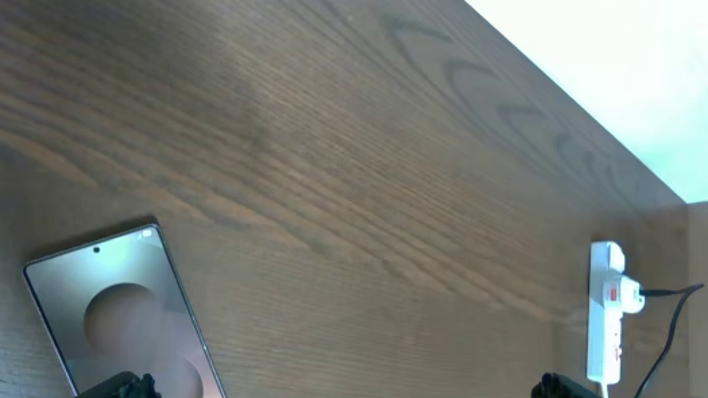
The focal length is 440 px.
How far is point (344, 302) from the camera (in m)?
0.382
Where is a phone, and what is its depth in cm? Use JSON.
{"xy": [105, 288], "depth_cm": 26.6}
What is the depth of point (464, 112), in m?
0.510
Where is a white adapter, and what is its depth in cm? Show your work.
Position in the image: (615, 290)
Endpoints: (614, 384), (618, 245)
Size in pixels = √((618 - 614)² + (384 - 245)²) = 139 px
True size ≈ 20.6 cm
Depth = focal length · true size / size in pixels = 440 · 20.6 / 139 = 65.2 cm
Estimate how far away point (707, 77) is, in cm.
58.9
